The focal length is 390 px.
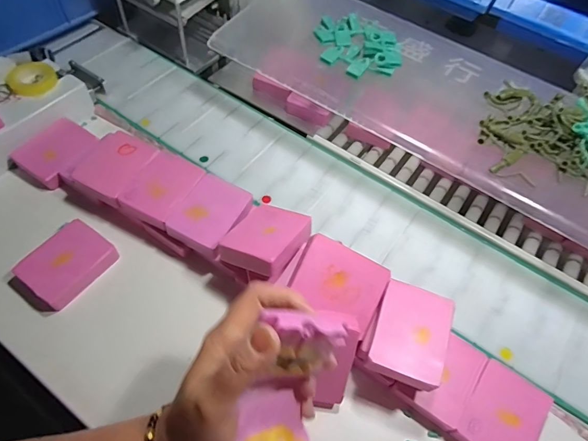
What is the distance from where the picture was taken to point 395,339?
0.308 meters

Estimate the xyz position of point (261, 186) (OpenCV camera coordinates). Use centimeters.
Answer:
(-3.9, -3.7, 45.0)

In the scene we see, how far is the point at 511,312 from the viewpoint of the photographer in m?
0.388

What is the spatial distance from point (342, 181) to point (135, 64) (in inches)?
13.31

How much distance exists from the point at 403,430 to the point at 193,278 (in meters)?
0.240

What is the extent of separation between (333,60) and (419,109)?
5.62 inches

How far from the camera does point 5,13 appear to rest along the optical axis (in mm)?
524

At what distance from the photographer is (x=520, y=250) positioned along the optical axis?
443 millimetres

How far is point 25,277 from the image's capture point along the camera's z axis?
0.355 m

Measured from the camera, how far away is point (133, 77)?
21.15 inches

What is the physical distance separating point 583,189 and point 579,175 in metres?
0.013

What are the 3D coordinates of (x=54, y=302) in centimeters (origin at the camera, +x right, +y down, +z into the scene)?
(-22.2, 7.7, 34.4)

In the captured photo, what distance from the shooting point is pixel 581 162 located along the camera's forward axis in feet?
1.179

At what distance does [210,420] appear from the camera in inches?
8.04

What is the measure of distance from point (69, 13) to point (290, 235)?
516 mm

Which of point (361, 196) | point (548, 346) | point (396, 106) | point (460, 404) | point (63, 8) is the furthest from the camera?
point (63, 8)

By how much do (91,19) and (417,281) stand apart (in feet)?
2.037

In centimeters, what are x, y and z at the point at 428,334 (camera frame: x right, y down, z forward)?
(11.0, 9.5, 31.4)

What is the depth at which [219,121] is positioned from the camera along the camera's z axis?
1.651 feet

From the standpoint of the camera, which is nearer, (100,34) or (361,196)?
(361,196)

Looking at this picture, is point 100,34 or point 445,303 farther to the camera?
point 100,34

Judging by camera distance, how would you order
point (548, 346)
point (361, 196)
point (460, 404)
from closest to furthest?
point (460, 404)
point (548, 346)
point (361, 196)

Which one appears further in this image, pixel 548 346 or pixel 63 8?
pixel 63 8
